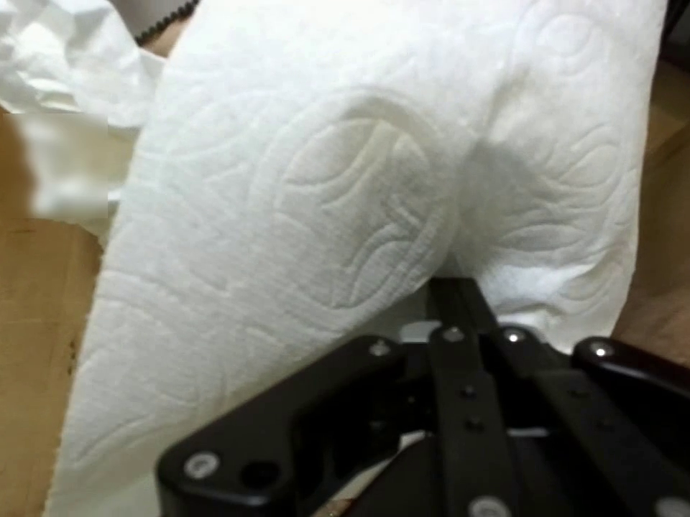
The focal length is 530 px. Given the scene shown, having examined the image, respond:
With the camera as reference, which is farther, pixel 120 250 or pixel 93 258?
pixel 93 258

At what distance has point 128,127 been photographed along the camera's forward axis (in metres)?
0.14

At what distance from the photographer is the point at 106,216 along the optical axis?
176mm

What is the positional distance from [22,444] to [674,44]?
1.082 feet

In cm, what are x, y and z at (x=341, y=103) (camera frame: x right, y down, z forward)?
(-0.1, -3.6, 12.3)

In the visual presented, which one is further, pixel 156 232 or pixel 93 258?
pixel 93 258

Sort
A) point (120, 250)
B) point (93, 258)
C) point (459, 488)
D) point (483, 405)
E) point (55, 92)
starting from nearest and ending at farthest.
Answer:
point (459, 488), point (483, 405), point (120, 250), point (55, 92), point (93, 258)

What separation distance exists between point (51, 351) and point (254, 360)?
14.4 cm

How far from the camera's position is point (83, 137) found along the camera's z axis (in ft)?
0.51

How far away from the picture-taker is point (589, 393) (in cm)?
9.7

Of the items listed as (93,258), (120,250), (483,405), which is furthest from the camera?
(93,258)

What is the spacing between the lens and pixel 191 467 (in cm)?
8.5

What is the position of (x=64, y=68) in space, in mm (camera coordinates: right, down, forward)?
(-73, -49, 138)

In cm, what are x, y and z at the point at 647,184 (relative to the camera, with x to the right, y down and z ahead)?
(16.3, -4.0, 28.2)

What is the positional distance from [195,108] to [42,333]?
152 millimetres

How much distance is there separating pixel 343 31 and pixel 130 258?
0.237 feet

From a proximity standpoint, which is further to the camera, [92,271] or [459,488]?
[92,271]

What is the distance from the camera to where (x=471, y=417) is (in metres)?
0.09

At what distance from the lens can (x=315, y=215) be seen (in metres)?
0.12

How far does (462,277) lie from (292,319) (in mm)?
60

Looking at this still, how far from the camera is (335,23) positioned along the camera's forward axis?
0.411 feet

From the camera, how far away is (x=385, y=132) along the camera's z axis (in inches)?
4.94

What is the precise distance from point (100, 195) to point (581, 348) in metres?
0.14
